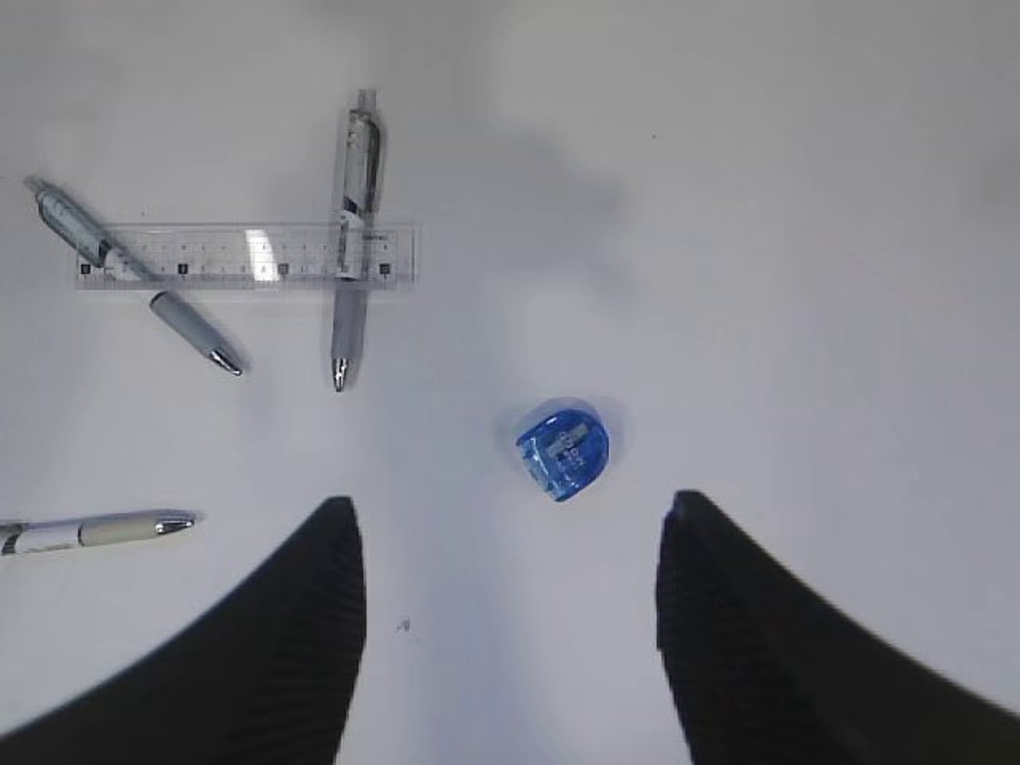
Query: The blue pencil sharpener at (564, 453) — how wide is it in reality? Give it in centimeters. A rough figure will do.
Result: 4 centimeters.
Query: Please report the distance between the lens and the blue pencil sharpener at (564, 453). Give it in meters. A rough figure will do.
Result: 0.36 meters.
